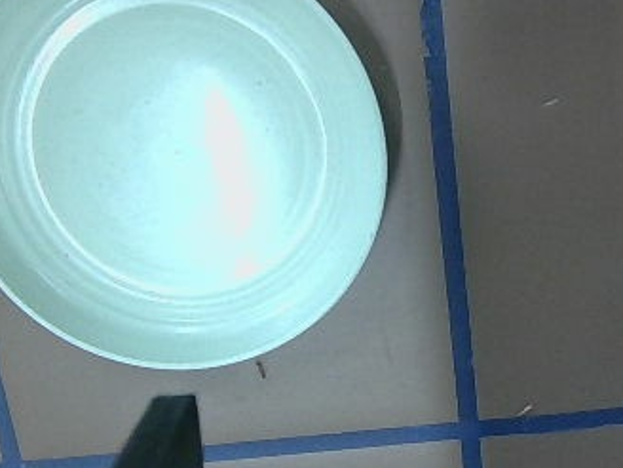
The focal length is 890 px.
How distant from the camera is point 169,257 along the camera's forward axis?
43.3 centimetres

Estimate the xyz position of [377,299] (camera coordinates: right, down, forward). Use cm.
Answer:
(3.2, 3.2, 43.5)

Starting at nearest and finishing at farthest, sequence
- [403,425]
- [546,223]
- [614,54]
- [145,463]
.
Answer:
[145,463], [614,54], [546,223], [403,425]

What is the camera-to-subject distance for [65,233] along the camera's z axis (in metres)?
0.434

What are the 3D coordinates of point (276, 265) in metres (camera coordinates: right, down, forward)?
(-0.016, 0.015, 0.426)

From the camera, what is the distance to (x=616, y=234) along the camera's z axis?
411 millimetres

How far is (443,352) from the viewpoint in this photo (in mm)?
440

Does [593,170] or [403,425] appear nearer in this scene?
[593,170]

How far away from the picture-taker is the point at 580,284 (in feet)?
1.381

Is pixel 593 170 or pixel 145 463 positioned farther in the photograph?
pixel 593 170

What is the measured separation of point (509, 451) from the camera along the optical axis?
0.453 meters

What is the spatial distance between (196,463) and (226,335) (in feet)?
0.935

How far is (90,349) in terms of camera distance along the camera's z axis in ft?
1.403

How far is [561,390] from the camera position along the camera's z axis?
17.31 inches

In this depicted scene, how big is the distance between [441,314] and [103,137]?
7.10 inches

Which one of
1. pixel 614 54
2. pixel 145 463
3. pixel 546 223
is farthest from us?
pixel 546 223

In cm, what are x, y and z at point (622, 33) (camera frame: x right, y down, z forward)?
(13.8, -9.0, 38.2)

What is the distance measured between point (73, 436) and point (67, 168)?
14.4cm

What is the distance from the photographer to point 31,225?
0.430 meters

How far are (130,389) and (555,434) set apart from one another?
217 millimetres

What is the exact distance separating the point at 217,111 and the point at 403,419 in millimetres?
180

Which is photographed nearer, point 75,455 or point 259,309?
point 259,309

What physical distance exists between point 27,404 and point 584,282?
0.942ft
